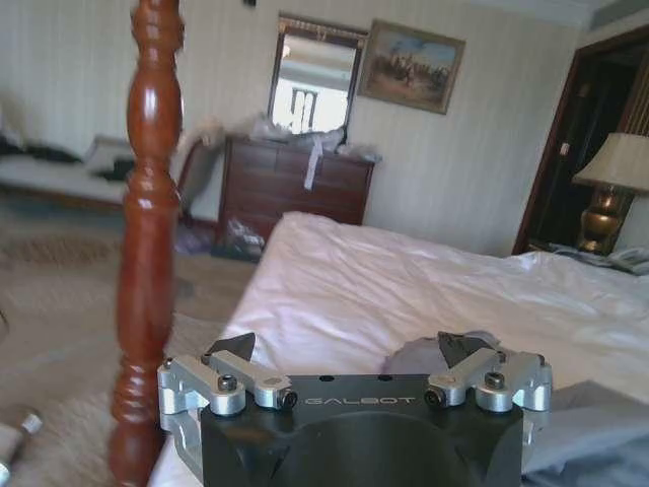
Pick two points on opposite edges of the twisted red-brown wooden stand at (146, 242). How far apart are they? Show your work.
Actual span ~ 7.3 cm
Edge pixels: (124, 241), (172, 244)
Apparent span = sqrt((172 - 124)**2 + (244 - 241)**2) = 48 px
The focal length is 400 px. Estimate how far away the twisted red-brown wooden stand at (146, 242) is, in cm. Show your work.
Distance = focal length * actual span / apparent span = 400 * 7.3 / 48 = 60.8 cm
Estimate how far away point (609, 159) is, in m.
2.358
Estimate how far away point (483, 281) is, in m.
1.324
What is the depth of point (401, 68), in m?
3.425
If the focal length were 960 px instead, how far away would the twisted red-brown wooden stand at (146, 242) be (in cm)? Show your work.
Distance = focal length * actual span / apparent span = 960 * 7.3 / 48 = 146.0 cm
